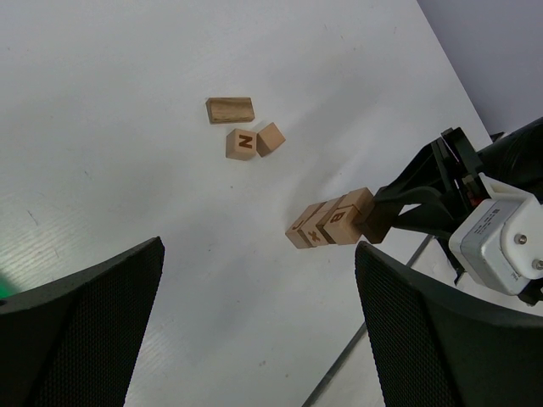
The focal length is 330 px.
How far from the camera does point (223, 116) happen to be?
1.375ft

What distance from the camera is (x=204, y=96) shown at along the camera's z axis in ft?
1.396

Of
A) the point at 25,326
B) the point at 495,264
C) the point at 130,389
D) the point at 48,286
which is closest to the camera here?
the point at 25,326

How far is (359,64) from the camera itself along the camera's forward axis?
0.576 m

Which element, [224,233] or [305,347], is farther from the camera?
[305,347]

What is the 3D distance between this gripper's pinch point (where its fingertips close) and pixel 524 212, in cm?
14.5

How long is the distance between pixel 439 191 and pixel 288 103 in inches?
11.44

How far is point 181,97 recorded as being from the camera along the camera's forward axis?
411 millimetres

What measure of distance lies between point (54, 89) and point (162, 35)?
0.476ft

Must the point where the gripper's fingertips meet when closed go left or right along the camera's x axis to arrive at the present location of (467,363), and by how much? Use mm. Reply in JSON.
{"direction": "right", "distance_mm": 43}

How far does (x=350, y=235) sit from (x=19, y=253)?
32.6 cm

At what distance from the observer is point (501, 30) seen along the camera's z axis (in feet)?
2.165

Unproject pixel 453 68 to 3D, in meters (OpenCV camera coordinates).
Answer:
(0.421, -0.316, 0.755)

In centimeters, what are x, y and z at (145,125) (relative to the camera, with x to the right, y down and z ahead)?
(-14.5, -9.3, 38.4)

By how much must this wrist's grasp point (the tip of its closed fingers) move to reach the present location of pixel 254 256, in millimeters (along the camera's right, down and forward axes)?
(-14, 48, 277)

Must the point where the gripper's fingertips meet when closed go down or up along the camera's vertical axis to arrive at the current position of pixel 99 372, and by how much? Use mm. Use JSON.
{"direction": "down", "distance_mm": 31}

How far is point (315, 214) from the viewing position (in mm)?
428

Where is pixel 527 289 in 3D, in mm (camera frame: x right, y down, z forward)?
(141, 46, 180)

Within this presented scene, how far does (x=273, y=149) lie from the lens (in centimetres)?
43.8

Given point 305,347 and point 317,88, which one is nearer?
point 305,347

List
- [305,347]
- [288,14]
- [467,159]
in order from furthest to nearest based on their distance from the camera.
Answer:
[288,14] > [305,347] > [467,159]

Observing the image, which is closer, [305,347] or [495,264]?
[495,264]

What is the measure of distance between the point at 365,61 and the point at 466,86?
1.108ft

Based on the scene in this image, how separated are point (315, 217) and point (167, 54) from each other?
273 mm

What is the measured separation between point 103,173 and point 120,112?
74 mm

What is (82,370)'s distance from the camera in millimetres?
87

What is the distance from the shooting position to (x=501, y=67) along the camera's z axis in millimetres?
697
